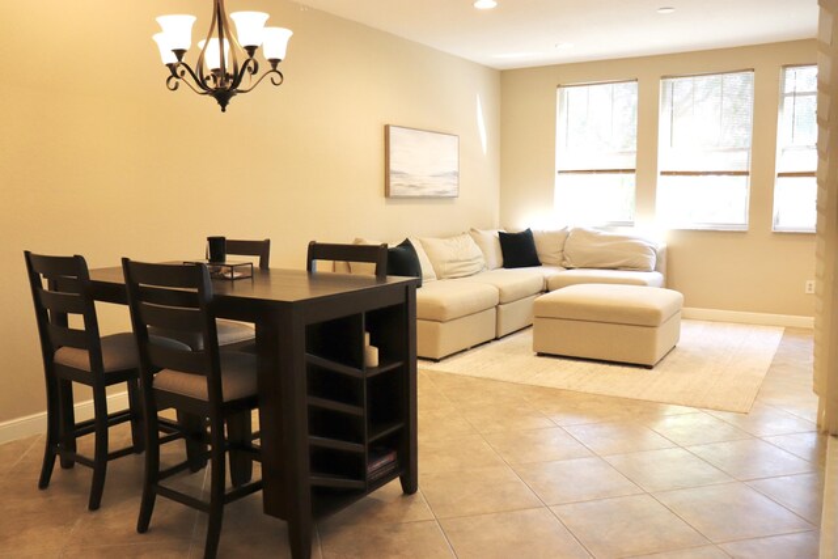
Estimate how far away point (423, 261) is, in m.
5.76
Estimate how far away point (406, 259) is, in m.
5.13
